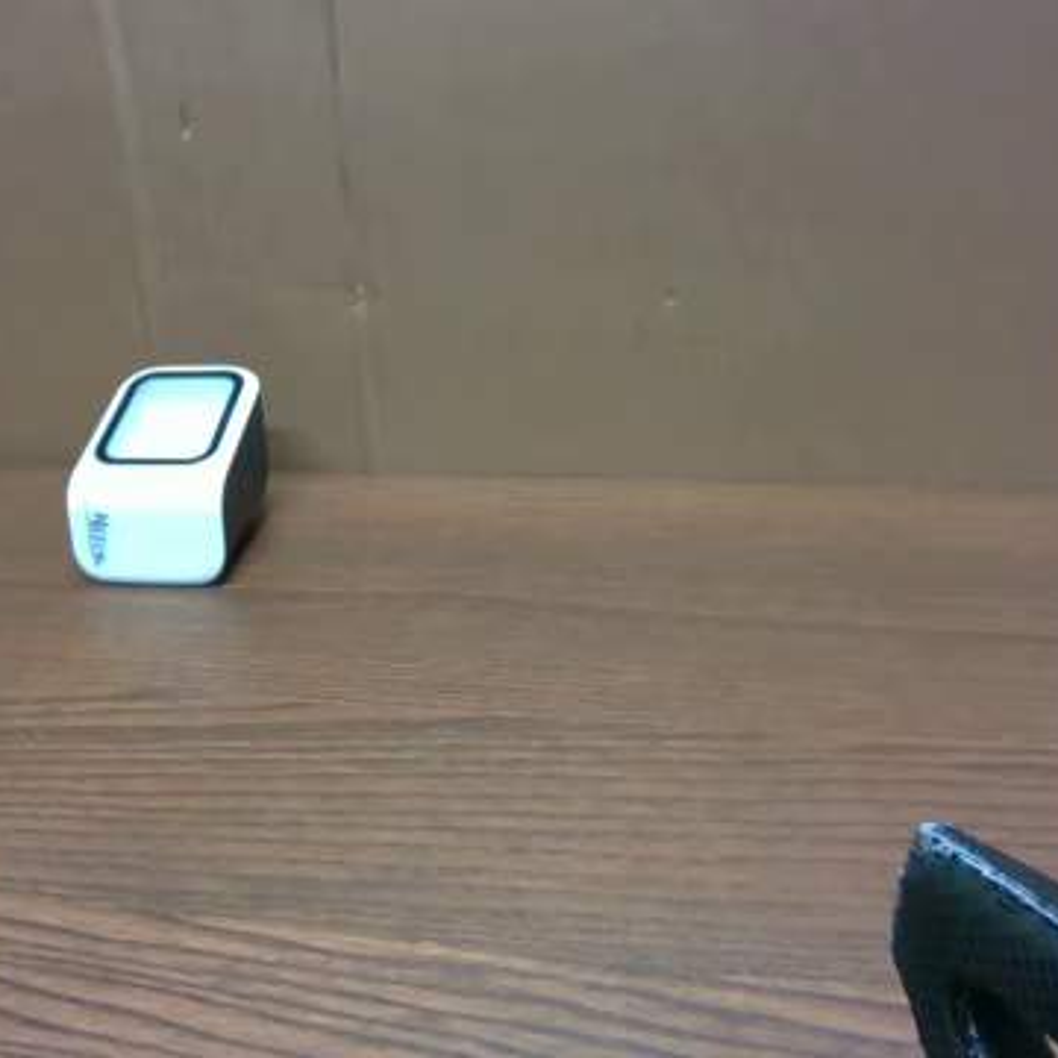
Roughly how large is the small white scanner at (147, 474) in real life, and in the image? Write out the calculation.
Physical size ≈ 11.0 cm
Edge pixels: (72, 474), (265, 474)
Apparent size = 265 - 72 = 193 px
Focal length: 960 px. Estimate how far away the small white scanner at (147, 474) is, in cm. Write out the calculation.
Depth = focal length × physical size / apparent size = 960 × 11.0 / 193 = 54.7 cm
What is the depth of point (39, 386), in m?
0.69
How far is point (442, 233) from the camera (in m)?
0.59
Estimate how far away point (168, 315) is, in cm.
64.5
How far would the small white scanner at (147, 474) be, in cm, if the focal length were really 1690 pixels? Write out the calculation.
Depth = focal length × physical size / apparent size = 1690 × 11.0 / 193 = 96.3 cm
